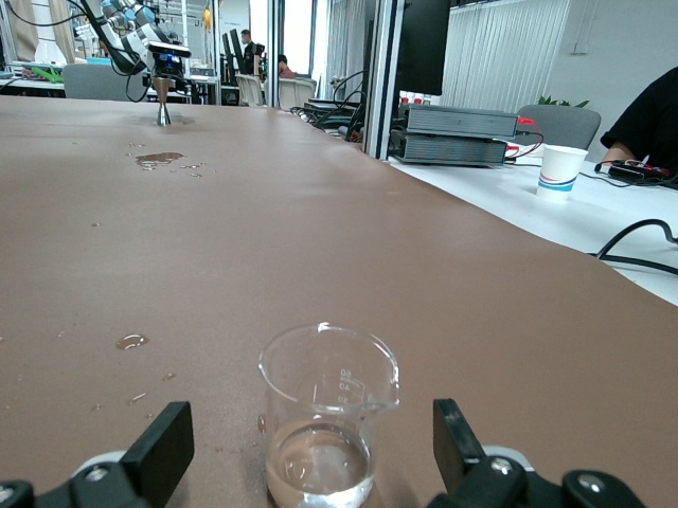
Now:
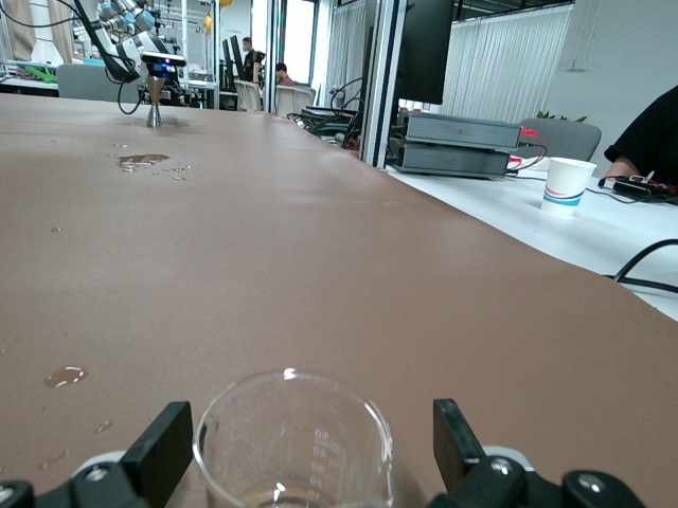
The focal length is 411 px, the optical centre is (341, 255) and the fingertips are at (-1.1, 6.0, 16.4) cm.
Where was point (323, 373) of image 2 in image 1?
[344, 326]
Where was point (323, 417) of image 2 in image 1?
[347, 359]
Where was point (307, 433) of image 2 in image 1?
[334, 373]
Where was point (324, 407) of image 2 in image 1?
[347, 351]
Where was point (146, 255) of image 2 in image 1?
[178, 245]
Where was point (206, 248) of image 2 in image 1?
[228, 237]
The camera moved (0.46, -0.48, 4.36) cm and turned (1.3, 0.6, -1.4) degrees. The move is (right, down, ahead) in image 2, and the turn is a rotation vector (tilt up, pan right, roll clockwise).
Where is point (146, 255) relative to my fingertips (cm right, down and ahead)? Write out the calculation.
In image 1: (178, 245)
Lens distortion: small
With the camera's turn undone = (178, 245) rotated by (-1.3, -0.6, 1.4) degrees = (173, 250)
Parallax in x = 173 - 146 = 27 px
Pixels from centre = 173 - 341 = -168 px
Depth = (focal length * move right - pixels from centre * move ahead) / parallax = (411 * 0.46 - (-168) * 4.36) / 27 = (189.06 - (-732.48)) / 27 = 921.54 / 27 = 34.1 cm
Right of the camera = (x - centre x) * depth / focal length = (146 - 341) * 34.1 / 411 = -16.2 cm
Down from the camera = (y - centre y) * depth / focal length = (255 - 255) * 34.1 / 411 = 0.0 cm
From the fingertips = (right, down, depth) - fingertips = (-16.2, 0.0, 34.1) - (-1.1, 6.0, 16.4) = (-15.1, -6.0, 17.7) cm
Would the fingertips close on that exact spot? no
